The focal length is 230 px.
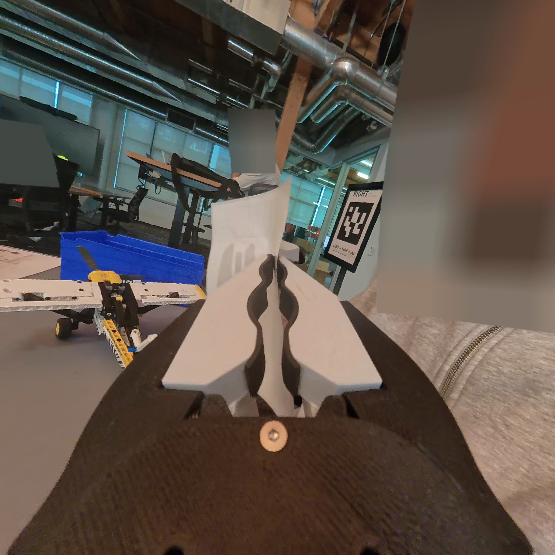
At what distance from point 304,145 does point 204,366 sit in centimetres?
443.1

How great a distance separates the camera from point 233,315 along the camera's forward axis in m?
0.087

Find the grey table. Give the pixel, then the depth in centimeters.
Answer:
(45, 390), 25.9 centimeters

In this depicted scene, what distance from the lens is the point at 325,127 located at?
360.5 cm

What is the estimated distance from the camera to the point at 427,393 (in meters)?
0.062

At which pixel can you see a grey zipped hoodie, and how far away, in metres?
(450, 375), 0.218 metres

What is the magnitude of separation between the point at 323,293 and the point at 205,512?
2.93 inches

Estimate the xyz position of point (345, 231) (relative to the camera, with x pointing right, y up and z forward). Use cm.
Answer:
(26.2, 17.7, 90.1)

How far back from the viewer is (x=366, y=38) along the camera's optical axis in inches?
102.98

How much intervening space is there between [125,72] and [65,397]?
5.801 m

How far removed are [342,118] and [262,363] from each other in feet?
12.620

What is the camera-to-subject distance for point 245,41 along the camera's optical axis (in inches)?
92.72

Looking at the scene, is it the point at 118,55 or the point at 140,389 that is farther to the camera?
the point at 118,55

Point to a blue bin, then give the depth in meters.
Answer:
[132, 258], 0.512 meters

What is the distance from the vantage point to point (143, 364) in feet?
0.228

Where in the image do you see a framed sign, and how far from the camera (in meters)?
(354, 225), 0.856 meters

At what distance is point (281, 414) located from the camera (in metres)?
0.146

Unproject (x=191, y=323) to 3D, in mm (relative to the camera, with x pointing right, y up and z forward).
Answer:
(-31, -17, 83)

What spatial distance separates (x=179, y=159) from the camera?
1549mm

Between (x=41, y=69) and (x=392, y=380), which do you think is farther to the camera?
(x=41, y=69)

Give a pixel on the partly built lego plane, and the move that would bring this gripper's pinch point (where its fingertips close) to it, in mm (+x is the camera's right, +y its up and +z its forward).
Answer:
(111,300), offset (-227, -46, 166)

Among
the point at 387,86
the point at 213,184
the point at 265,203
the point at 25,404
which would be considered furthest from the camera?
the point at 387,86
